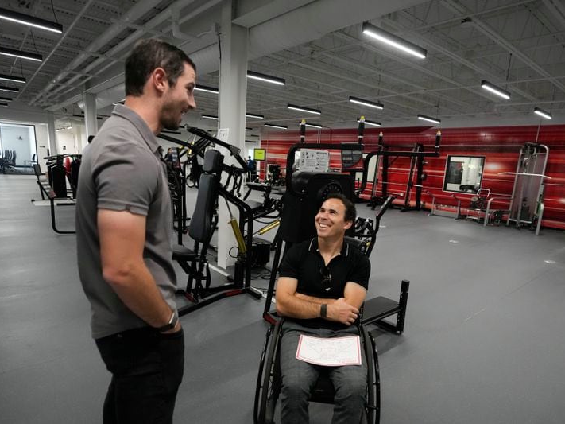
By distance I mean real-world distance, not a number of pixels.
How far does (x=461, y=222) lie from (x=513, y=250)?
3.29 m

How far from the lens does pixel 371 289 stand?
3.71 meters

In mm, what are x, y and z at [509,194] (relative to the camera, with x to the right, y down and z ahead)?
(7196, -553, 9718)

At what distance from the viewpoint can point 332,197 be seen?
199cm

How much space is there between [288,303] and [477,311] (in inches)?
102

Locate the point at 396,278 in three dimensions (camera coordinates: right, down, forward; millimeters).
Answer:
(1508, 886, 4076)

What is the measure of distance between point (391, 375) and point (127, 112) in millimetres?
2269

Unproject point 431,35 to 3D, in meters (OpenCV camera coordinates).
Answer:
(2.66, -3.14, 5.47)

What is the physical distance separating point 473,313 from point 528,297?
1.07 metres

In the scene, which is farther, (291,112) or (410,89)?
(291,112)

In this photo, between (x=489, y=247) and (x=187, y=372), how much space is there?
6.28 m

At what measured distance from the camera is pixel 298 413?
137 cm

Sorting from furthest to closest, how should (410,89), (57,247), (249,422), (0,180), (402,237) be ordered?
1. (0,180)
2. (410,89)
3. (402,237)
4. (57,247)
5. (249,422)

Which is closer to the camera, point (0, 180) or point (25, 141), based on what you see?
point (0, 180)

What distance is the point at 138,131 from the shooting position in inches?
33.5

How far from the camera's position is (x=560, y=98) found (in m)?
8.37

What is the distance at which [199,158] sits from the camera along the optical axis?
4974 mm

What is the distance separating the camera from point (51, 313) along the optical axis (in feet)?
8.94

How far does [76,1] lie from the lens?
5086 millimetres

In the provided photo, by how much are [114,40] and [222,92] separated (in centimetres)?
487

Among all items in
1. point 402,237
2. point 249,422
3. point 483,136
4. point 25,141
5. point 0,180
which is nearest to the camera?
point 249,422

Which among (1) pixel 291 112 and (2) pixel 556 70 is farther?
(1) pixel 291 112

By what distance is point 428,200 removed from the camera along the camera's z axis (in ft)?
38.2
